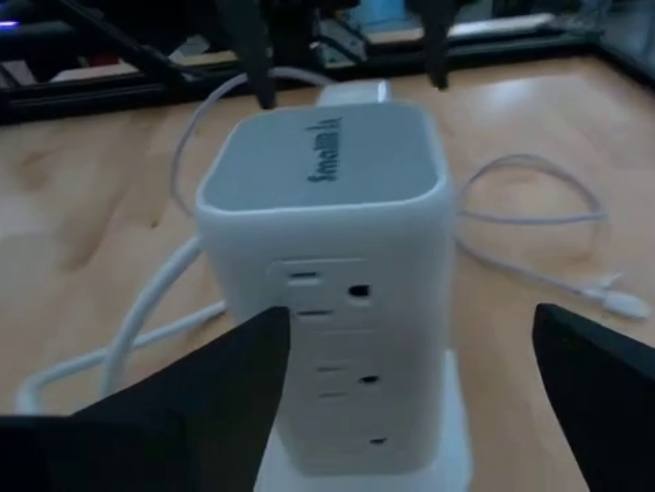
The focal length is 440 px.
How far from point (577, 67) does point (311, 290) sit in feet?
1.739

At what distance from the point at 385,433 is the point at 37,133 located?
1.771 ft

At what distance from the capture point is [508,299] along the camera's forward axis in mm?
252

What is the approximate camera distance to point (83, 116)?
54.3 centimetres

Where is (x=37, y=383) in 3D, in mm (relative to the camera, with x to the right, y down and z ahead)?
(-158, 75, 254)

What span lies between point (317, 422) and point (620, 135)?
38.1cm

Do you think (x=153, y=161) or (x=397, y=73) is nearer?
(x=153, y=161)

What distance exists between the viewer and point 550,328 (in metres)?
0.089

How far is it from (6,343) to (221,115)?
309 millimetres

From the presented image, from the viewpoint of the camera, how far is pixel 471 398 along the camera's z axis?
21.0 cm

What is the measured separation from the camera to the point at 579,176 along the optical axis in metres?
0.334

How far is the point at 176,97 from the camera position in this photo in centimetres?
53.4

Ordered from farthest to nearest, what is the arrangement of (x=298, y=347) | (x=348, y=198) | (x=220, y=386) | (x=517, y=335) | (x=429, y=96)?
1. (x=429, y=96)
2. (x=517, y=335)
3. (x=298, y=347)
4. (x=348, y=198)
5. (x=220, y=386)

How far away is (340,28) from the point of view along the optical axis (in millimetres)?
533

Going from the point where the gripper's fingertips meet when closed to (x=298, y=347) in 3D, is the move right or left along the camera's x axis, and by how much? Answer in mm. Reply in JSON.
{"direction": "left", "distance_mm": 28}

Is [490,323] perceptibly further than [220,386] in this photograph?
Yes

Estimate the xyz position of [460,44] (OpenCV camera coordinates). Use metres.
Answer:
(0.169, -0.255, 0.544)

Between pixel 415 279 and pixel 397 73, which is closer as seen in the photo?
pixel 415 279

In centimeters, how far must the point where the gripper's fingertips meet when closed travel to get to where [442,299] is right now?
1.2

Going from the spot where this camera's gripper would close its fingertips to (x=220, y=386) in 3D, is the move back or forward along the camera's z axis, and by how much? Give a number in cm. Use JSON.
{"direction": "back", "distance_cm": 4.1}

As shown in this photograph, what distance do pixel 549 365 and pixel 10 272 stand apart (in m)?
0.368

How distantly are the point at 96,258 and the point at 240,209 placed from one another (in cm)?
27.9

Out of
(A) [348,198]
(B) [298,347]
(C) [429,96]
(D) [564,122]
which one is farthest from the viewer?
(C) [429,96]

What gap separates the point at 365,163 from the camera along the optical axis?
0.348 feet

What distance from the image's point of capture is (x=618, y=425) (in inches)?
2.69

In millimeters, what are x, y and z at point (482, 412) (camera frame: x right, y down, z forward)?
(74, 79, 204)

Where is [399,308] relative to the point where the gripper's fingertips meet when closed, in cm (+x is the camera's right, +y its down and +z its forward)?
(-0.2, -0.3, 0.2)
